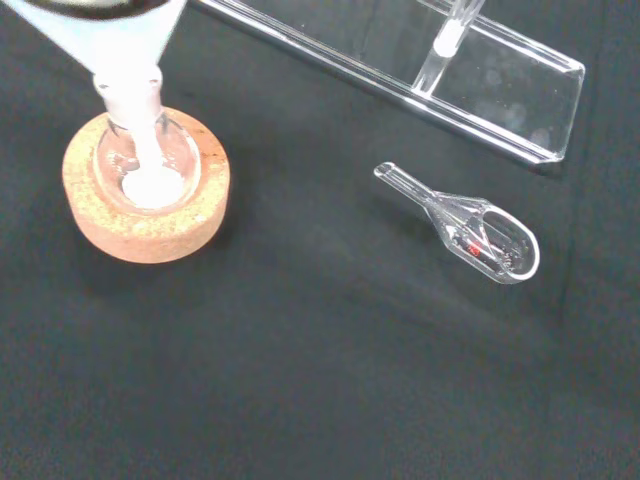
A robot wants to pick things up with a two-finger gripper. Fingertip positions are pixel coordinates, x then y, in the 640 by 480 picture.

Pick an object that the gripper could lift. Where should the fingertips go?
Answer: [[436, 259], [467, 188]]

